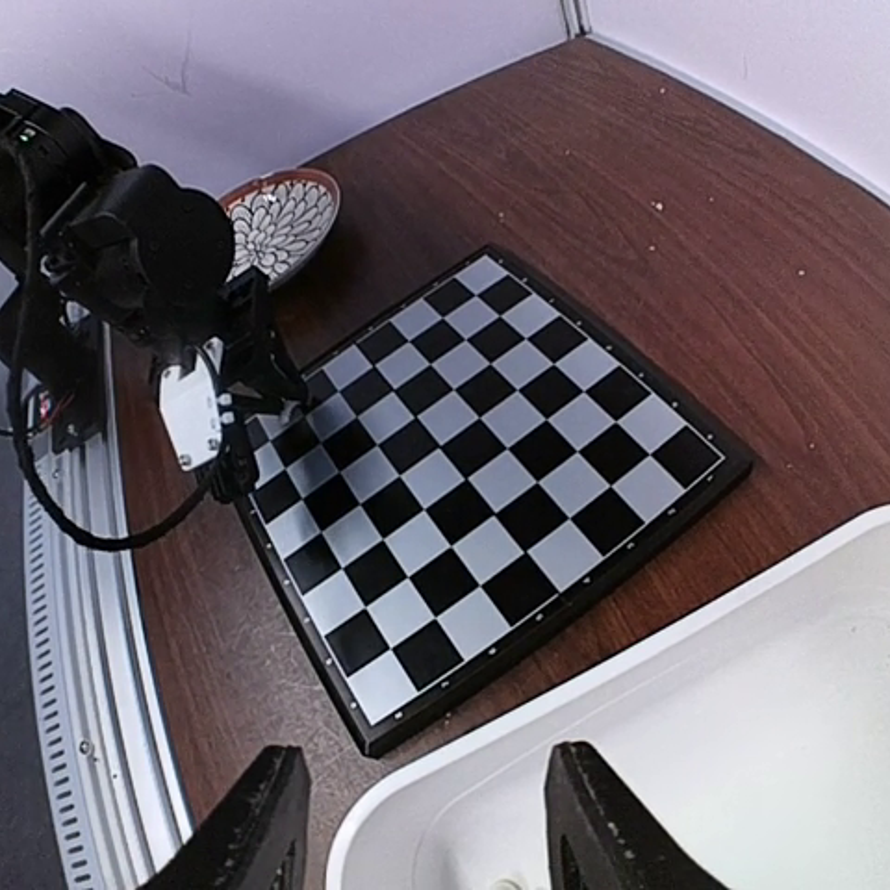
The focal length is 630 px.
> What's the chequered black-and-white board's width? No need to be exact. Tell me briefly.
My estimate is 28 cm.
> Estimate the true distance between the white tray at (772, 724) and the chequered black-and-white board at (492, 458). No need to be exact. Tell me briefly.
Approximately 23 cm.
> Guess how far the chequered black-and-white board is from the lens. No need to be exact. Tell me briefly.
About 39 cm from the camera.
